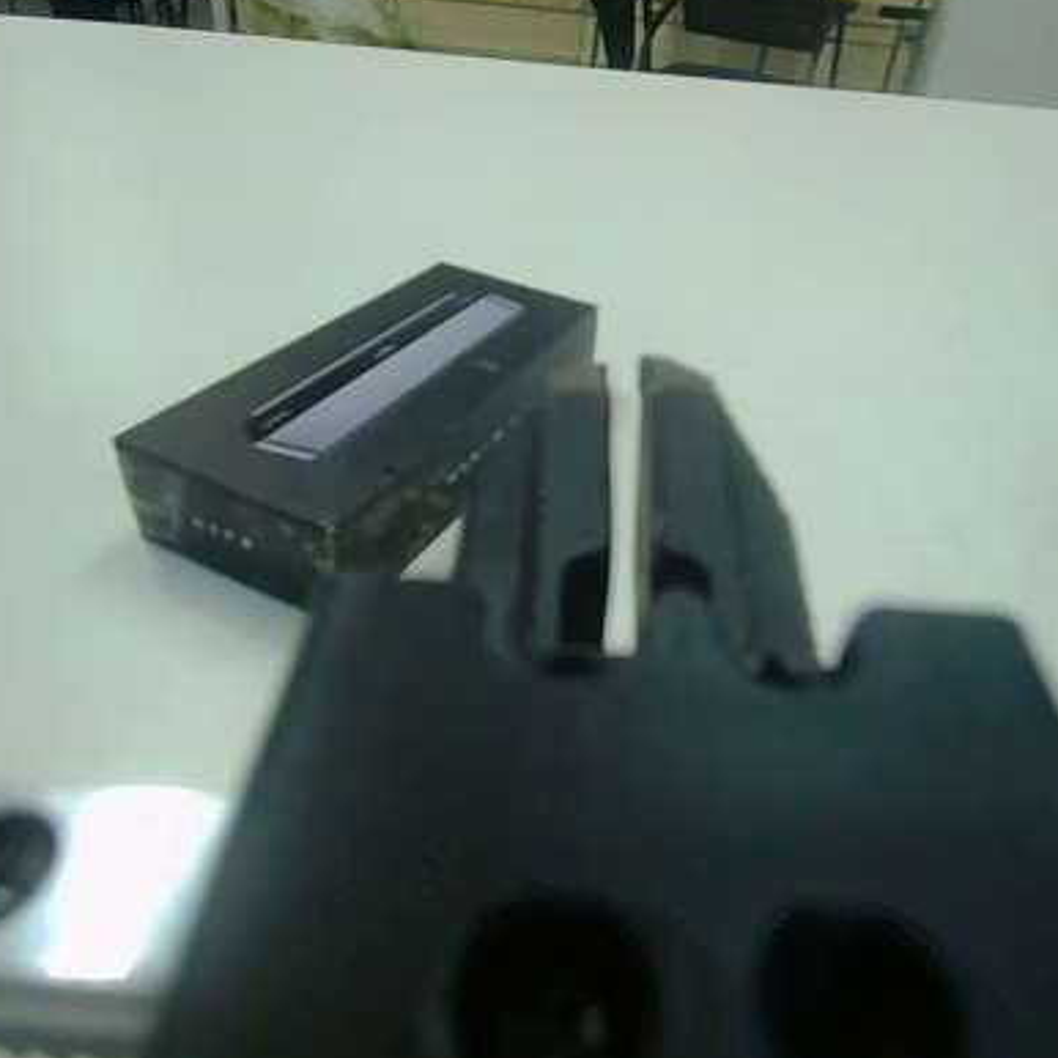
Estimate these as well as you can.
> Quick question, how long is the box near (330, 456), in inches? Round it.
5 in
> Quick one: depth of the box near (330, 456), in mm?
167 mm
